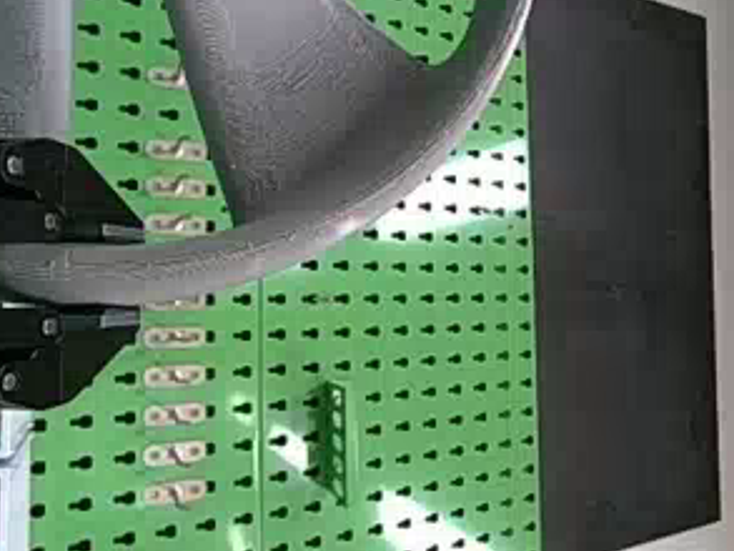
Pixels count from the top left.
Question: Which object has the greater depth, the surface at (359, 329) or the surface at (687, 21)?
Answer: The surface at (687, 21).

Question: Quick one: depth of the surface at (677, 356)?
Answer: 121.1 centimeters.

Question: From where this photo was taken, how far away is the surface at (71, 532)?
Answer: 63.2 centimeters.

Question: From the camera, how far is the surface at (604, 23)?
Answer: 115.2 centimeters.

